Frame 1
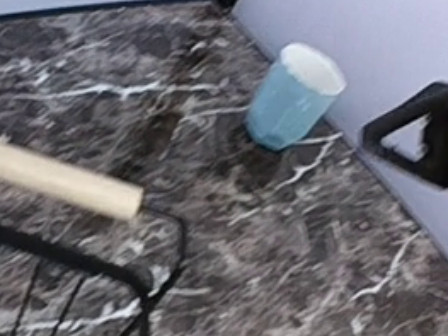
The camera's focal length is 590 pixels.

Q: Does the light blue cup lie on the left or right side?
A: Right
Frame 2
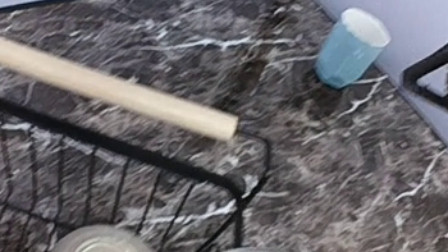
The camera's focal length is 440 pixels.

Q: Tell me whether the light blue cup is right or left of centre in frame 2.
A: Right
